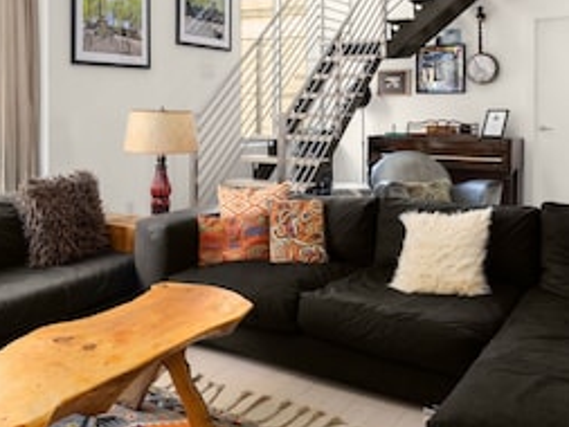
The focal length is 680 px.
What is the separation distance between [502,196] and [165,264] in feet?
13.4

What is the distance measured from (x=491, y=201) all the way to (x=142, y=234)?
273 centimetres

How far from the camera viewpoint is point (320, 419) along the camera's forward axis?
9.12 ft

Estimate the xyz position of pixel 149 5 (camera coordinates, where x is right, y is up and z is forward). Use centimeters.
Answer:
(-106, 162, 509)

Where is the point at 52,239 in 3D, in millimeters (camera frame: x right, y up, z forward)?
(-1203, -124, 3509)

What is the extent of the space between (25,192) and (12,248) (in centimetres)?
30

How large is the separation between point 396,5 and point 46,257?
15.8 feet

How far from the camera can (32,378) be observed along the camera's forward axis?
77.2 inches

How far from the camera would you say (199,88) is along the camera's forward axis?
5.83 metres

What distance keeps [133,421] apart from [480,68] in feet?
17.5

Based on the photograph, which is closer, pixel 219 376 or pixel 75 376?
pixel 75 376

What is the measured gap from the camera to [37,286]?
3.13 m

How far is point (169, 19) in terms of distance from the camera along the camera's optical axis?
17.5 ft

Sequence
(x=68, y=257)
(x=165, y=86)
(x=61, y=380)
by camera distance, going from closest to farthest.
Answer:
(x=61, y=380) < (x=68, y=257) < (x=165, y=86)

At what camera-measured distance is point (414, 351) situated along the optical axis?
9.01ft

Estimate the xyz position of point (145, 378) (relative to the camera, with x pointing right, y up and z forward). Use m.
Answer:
(-0.53, -0.60, 2.62)

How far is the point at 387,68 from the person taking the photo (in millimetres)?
7274

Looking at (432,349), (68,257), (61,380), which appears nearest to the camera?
(61,380)

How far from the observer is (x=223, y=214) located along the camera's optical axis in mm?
3639

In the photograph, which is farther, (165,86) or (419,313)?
(165,86)

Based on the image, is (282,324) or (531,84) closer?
(282,324)

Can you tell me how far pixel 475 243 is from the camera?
119 inches

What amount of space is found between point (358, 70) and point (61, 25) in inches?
119
